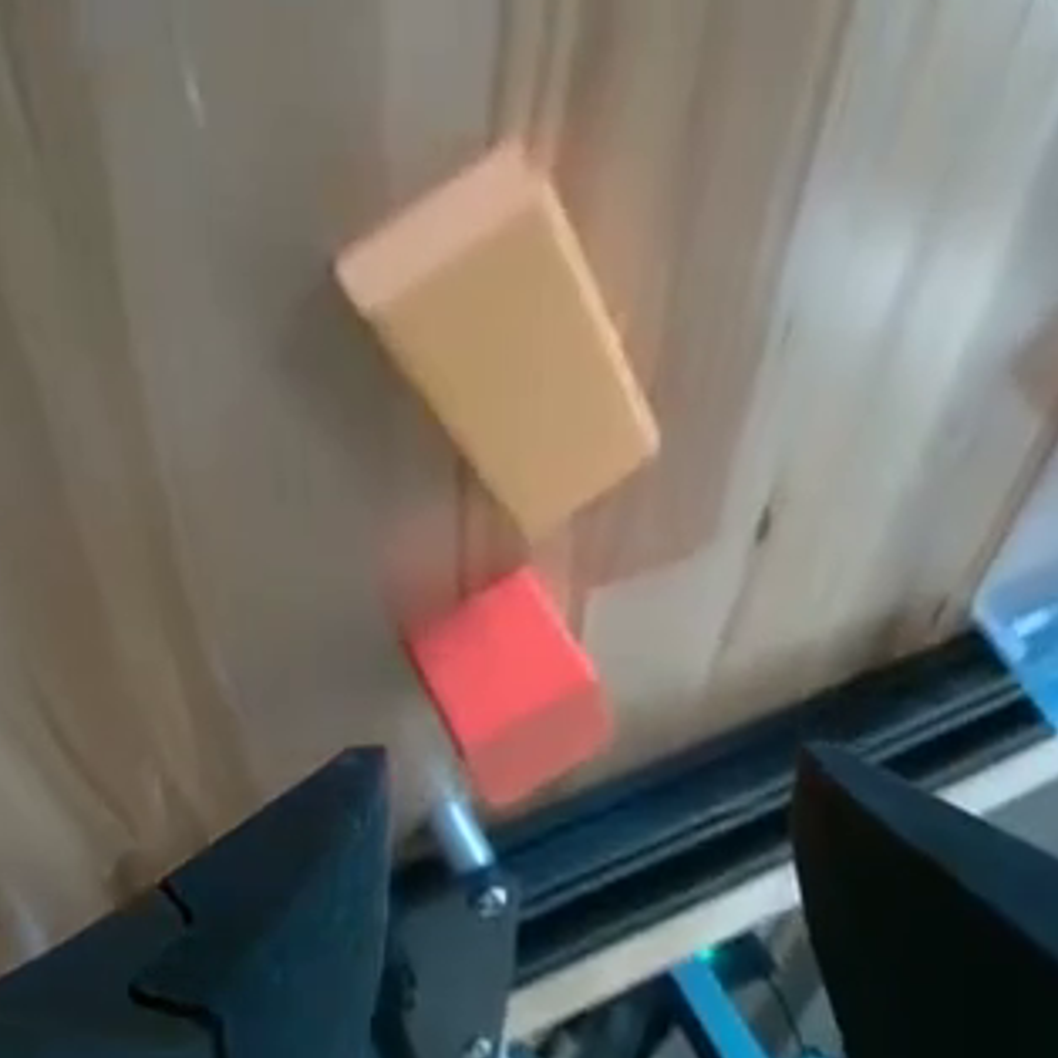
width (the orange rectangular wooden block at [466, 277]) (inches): 1.2
